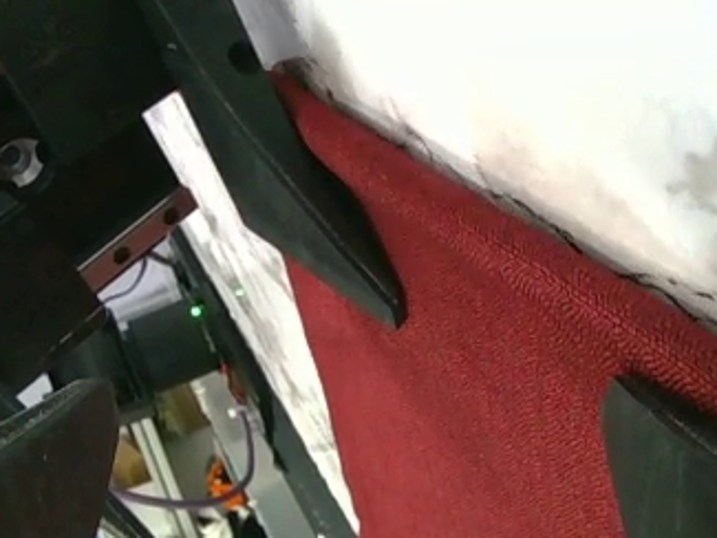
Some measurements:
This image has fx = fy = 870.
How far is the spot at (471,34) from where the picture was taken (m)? 0.154
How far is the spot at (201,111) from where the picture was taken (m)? 0.248
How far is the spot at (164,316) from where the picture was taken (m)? 0.655
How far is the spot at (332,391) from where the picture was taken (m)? 0.346
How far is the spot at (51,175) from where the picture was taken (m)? 0.254
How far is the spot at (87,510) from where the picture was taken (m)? 0.136
